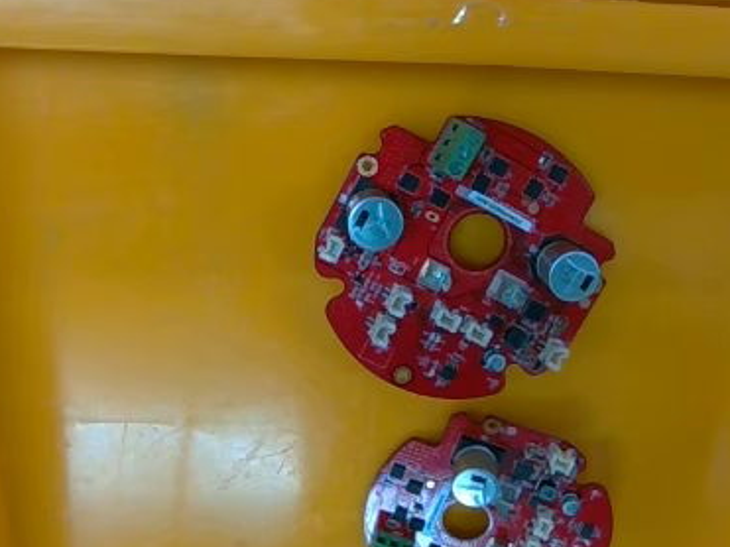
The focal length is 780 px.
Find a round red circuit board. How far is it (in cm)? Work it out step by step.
Location: (404, 302)
Endpoints: (397, 385), (524, 131)
Size in the image = sqrt((524 - 397)**2 + (385 - 131)**2) = 284 px
True size ~ 9.1 cm
Depth = focal length * true size / size in the image = 780 * 9.1 / 284 = 25.0 cm
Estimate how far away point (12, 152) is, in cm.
23.2
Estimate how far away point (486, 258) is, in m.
0.25
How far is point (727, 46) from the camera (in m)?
0.17
